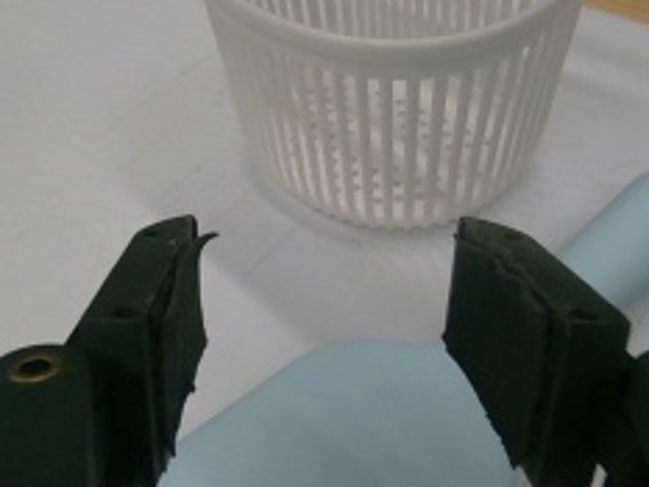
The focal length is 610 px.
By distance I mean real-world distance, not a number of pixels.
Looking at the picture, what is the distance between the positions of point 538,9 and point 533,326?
11.4cm

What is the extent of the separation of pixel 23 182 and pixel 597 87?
26.6cm

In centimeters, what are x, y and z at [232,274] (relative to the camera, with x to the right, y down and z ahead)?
(-3.6, 1.2, 23.4)

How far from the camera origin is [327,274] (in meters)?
0.230

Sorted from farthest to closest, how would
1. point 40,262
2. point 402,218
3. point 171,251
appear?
point 40,262 → point 402,218 → point 171,251

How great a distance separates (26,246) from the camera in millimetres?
253

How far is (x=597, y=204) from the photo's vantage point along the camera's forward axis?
23.8 centimetres

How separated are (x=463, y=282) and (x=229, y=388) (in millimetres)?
127

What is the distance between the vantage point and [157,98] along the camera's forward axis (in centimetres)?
30.5

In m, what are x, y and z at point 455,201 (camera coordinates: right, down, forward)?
(0.047, -0.015, 0.224)

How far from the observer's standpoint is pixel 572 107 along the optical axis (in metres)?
0.270

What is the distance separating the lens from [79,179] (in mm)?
275

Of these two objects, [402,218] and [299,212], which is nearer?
[402,218]

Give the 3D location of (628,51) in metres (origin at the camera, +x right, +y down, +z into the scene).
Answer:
(0.138, -0.088, 0.288)

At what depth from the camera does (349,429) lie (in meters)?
0.153

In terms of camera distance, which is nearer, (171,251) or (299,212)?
(171,251)

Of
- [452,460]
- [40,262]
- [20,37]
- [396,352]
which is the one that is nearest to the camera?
[452,460]

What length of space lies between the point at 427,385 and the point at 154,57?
0.248 metres

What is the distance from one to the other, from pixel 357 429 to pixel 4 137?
24.9 cm

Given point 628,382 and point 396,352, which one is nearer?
point 628,382

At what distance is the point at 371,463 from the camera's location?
0.147 meters

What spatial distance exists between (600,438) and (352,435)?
0.280 ft

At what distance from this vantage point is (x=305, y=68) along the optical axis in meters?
0.178
